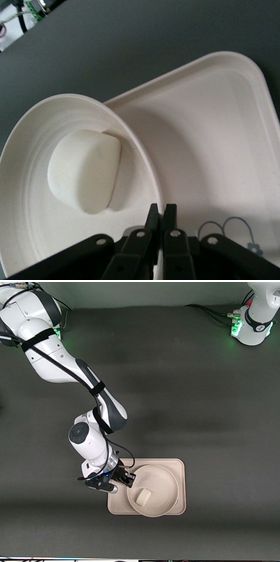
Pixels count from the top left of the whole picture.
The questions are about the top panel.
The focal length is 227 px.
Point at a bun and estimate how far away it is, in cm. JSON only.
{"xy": [84, 170], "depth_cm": 17.3}
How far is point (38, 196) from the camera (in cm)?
23.4
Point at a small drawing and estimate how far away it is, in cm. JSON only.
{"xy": [234, 230], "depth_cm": 16.0}
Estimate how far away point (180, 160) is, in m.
0.183
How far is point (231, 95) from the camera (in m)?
0.169
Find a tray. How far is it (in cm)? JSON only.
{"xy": [242, 146], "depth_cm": 16.2}
